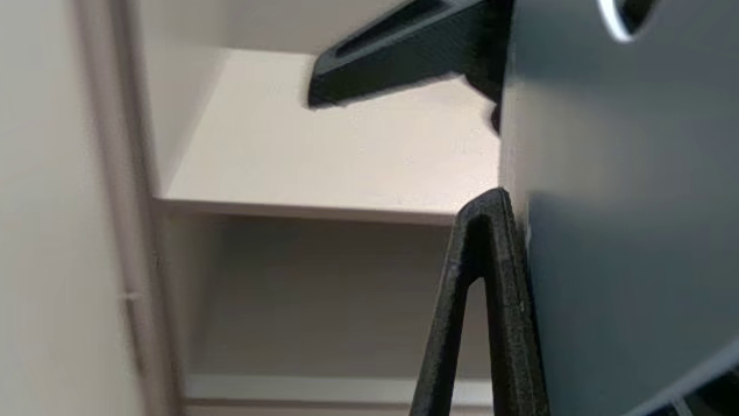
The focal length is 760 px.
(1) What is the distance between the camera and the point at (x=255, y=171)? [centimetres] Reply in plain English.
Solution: The distance from the camera to the point at (x=255, y=171) is 104.9cm.
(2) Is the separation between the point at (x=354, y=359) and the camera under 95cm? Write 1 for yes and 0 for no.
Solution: 0
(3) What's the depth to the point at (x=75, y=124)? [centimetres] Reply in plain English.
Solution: The image puts the point at (x=75, y=124) at a depth of 77.6cm.
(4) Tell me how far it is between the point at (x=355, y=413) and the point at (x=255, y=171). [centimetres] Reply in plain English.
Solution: Measured in 3D, the distance from the point at (x=355, y=413) to the point at (x=255, y=171) is 43.2cm.
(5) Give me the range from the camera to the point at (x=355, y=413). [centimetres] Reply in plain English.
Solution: The z-distance from the camera to the point at (x=355, y=413) is 121.6cm.
